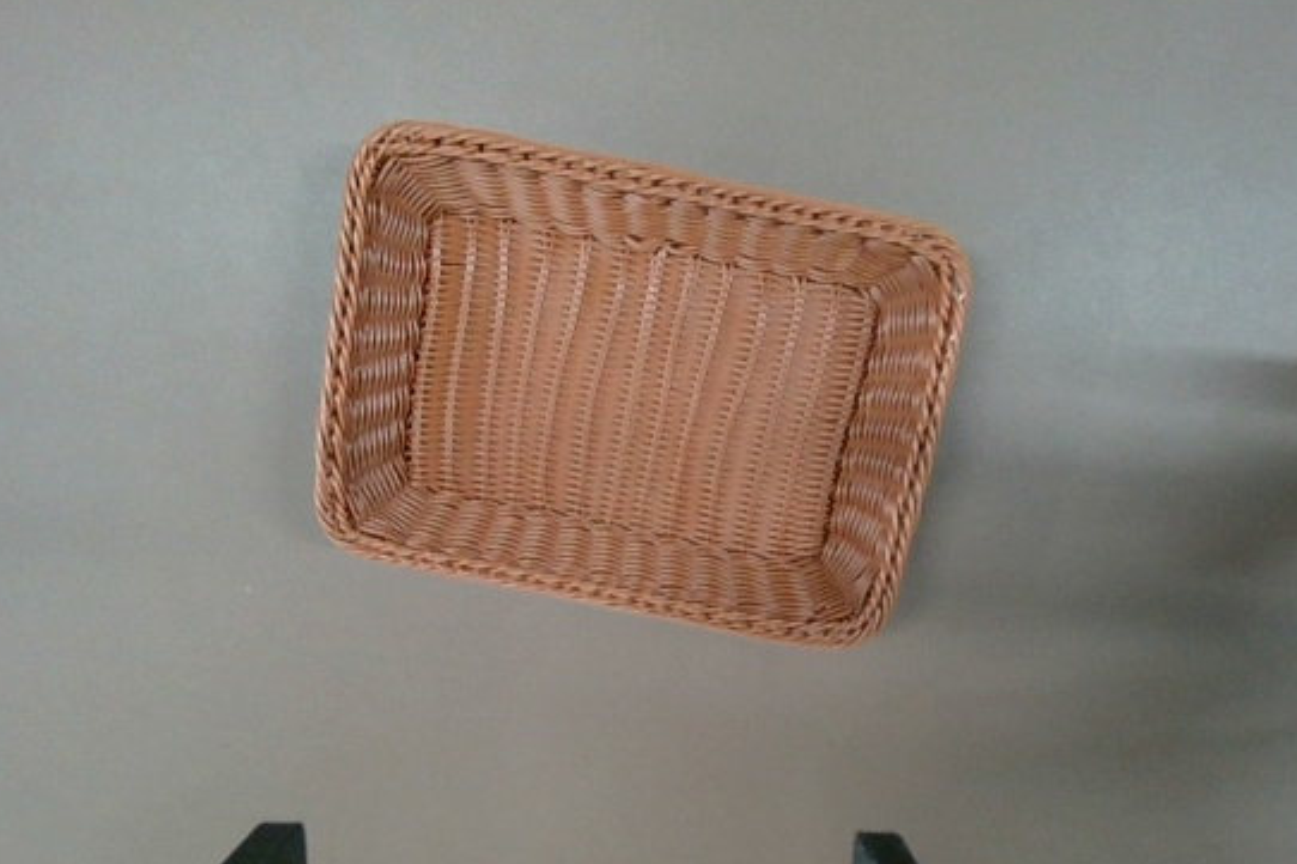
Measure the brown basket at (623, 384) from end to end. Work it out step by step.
Physical size ≈ 34.2 cm
Edges: (334, 326), (932, 446)
Size in the image = √((932 − 334)² + (446 − 326)²) = 610 px
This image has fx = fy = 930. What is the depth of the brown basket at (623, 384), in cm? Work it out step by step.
Distance = focal length × physical size ÷ size in the image = 930 × 34.2 ÷ 610 = 52.1 cm
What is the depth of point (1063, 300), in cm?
56.1
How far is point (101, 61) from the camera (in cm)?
54.7
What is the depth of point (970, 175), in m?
0.547
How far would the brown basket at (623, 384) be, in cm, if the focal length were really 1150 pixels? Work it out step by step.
Distance = focal length × physical size ÷ size in the image = 1150 × 34.2 ÷ 610 = 64.5 cm
